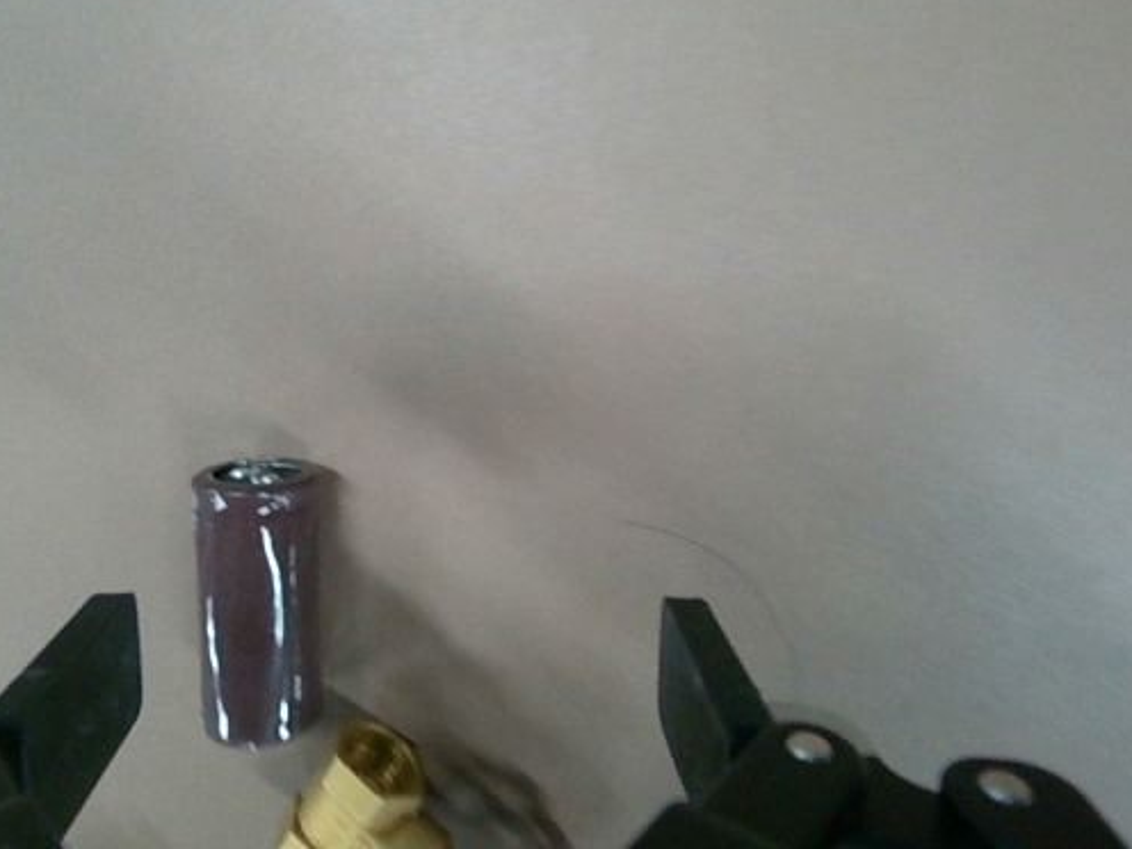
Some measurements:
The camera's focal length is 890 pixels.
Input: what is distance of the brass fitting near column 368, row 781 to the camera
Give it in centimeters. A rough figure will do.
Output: 20cm
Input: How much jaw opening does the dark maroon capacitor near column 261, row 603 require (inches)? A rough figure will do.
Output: 1in
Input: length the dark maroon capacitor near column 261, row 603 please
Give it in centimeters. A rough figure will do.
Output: 7cm
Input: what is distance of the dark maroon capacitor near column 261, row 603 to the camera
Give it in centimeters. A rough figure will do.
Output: 20cm
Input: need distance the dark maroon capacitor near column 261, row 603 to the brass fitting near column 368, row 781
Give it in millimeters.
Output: 49mm
